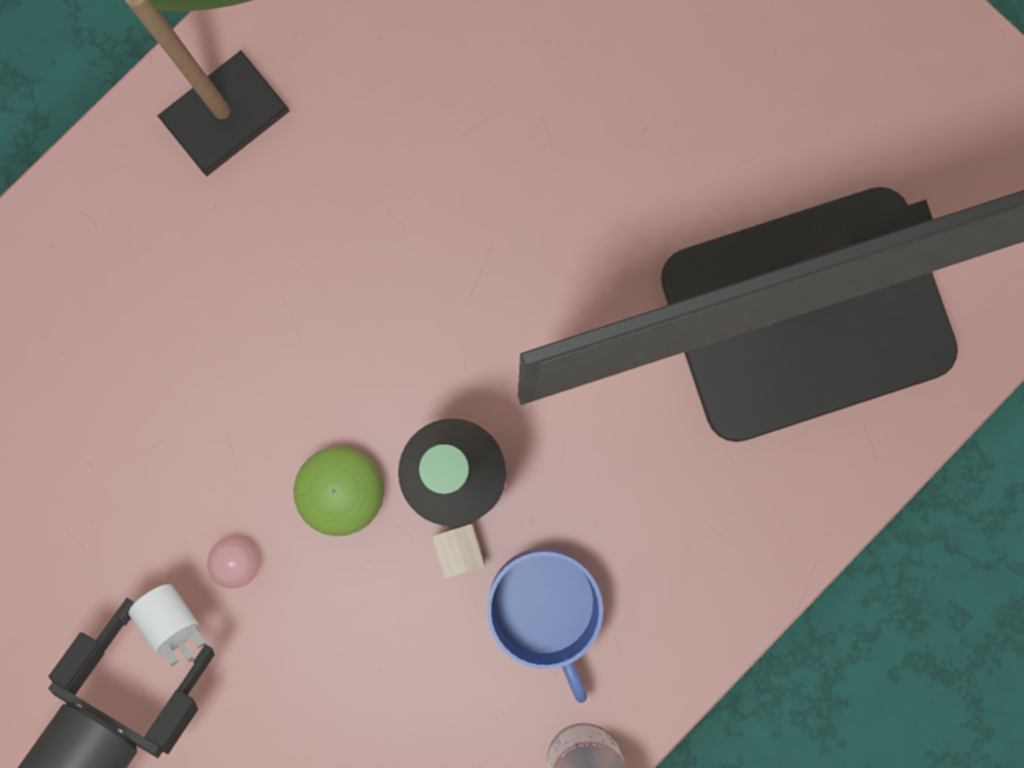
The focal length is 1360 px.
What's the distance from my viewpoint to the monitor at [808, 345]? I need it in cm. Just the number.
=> 114.1
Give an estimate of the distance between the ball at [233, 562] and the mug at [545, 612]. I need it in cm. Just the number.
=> 25.8
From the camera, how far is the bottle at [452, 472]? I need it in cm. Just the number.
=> 84.2
